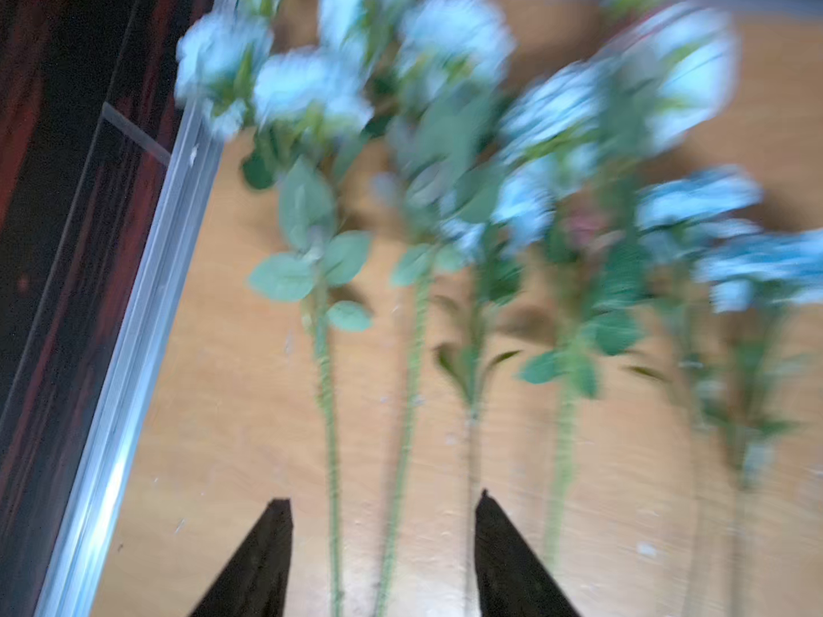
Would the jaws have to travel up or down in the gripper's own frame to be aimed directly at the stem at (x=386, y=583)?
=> Down.
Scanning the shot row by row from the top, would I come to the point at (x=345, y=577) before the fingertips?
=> No.
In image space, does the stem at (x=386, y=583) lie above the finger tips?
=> No.
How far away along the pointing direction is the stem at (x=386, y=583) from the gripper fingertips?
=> 9 cm.
